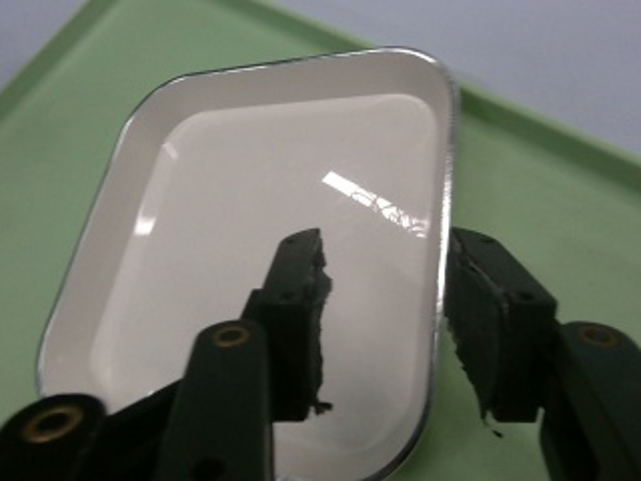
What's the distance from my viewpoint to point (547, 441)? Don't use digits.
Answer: seven centimetres
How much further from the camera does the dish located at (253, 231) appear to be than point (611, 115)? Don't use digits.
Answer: four centimetres
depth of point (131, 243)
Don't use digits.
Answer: twenty-one centimetres
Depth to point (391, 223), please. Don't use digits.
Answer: sixteen centimetres
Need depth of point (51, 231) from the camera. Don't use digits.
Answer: twenty-three centimetres
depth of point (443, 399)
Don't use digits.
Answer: thirteen centimetres
